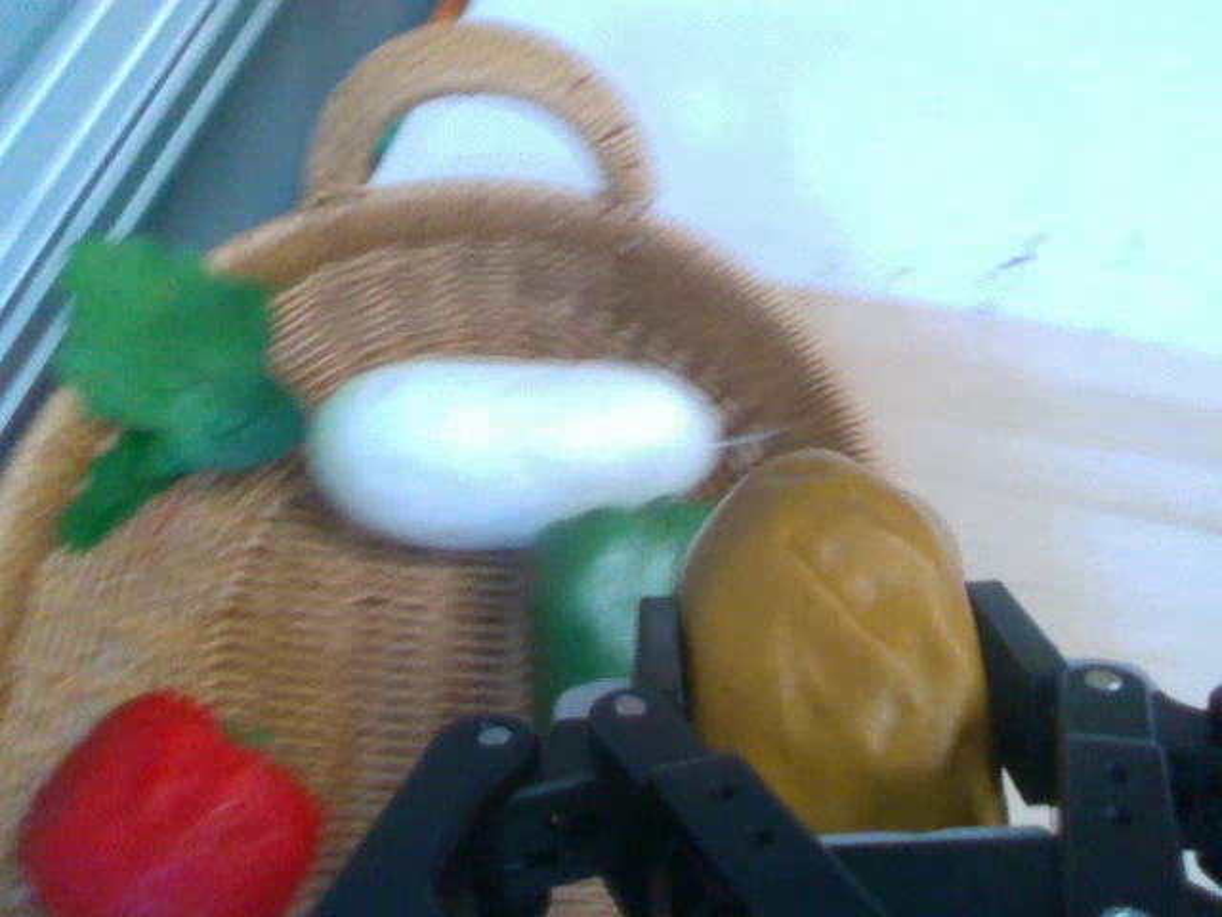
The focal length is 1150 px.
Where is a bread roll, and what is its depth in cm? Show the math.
Position in the image: (831, 633)
Opposite edges: (690, 670), (975, 626)
Size in the image = √((975 − 690)² + (670 − 626)²) = 288 px
Actual size ≈ 4.0 cm
Depth = focal length × actual size ÷ size in the image = 1150 × 4.0 ÷ 288 = 16.0 cm
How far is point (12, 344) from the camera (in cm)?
41.7
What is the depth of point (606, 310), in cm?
39.6
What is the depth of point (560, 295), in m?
0.399
